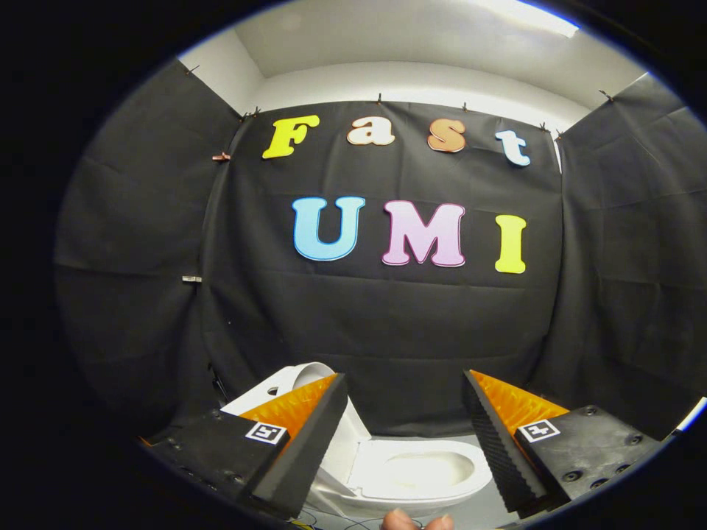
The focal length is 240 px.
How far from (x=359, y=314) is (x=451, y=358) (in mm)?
475

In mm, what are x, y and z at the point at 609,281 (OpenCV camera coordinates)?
(1066, 67, 582)

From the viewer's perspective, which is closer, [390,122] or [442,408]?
[442,408]

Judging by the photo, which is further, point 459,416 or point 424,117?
point 424,117

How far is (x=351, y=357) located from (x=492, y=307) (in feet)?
2.257

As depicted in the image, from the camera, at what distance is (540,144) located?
0.998m

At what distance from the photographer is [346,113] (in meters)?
1.161

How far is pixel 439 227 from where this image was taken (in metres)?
1.014

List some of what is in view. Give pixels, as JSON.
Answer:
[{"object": "toilet", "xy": [408, 478]}]

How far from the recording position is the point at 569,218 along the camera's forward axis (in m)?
0.881

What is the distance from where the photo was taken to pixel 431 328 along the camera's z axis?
3.151ft

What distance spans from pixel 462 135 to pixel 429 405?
1.668 meters

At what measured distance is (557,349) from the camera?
82.2 centimetres

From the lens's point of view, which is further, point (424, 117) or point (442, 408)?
point (424, 117)

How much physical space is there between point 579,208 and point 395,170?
100.6cm

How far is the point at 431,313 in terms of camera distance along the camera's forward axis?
3.169 feet

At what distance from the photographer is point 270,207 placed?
43.93 inches

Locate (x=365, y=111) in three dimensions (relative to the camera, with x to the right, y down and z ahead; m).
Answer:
(0.006, -1.040, 1.156)
